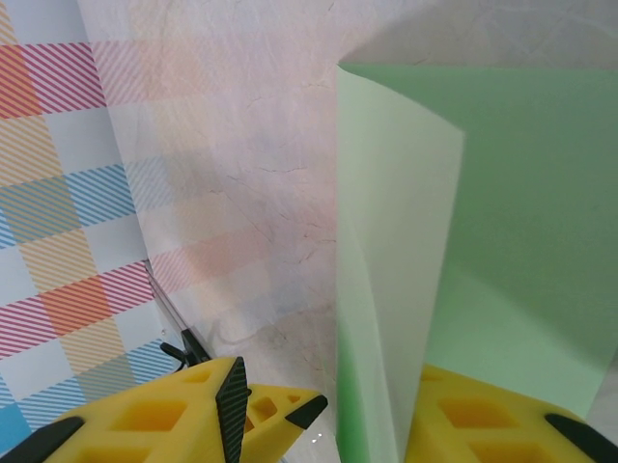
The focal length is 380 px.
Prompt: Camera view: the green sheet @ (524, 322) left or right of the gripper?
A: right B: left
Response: A: right

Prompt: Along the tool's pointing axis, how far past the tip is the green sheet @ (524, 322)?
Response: 0.012 m

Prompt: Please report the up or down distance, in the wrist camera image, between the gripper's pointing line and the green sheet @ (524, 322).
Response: 0.007 m up

